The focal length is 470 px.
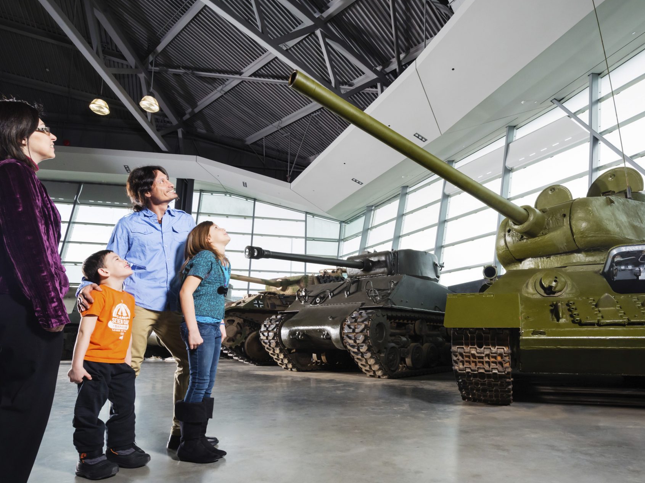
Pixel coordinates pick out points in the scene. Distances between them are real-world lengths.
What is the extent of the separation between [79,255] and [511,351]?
1949 centimetres

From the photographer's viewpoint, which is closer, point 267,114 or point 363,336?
point 363,336

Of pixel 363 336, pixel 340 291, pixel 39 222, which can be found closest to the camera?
pixel 39 222

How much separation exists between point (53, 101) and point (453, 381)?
64.0 ft

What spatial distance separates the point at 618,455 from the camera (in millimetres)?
2577

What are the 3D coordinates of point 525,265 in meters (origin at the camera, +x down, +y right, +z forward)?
(0.32, 2.70, 5.93)

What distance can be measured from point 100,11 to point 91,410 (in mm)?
15297

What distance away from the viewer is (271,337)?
8612 millimetres

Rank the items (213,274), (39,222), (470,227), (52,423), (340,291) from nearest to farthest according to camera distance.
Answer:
1. (39,222)
2. (213,274)
3. (52,423)
4. (340,291)
5. (470,227)

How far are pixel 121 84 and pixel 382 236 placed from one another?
10.9 meters

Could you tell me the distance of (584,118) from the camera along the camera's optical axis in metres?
11.0

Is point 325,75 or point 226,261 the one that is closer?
point 226,261

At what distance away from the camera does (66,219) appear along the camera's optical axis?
66.0 feet

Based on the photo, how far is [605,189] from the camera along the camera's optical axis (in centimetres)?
602

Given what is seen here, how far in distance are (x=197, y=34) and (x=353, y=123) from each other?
45.0 feet

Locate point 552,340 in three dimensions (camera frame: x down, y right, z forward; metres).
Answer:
(0.88, 2.05, 3.93)

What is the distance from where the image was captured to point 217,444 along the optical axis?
9.55ft

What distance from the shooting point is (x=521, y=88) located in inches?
446

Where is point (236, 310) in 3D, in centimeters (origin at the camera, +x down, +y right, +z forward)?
(155, -187, 1049)

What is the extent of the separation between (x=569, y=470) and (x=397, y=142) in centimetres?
288

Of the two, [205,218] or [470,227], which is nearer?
[470,227]

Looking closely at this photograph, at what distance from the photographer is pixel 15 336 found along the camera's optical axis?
5.63ft

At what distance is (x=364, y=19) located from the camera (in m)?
12.8
